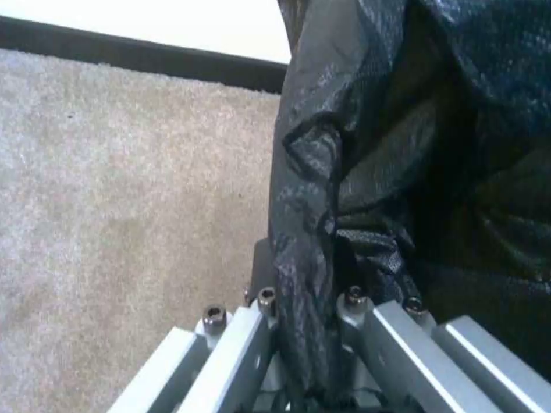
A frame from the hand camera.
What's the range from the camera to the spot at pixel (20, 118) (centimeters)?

50.5 cm.

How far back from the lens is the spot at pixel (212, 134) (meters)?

0.546 m.

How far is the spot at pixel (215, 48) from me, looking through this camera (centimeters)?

53.2 cm.

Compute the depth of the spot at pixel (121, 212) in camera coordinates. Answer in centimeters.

46.6 cm.

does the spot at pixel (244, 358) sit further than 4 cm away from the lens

Yes.

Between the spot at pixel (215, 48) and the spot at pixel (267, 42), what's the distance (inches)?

3.9 in.

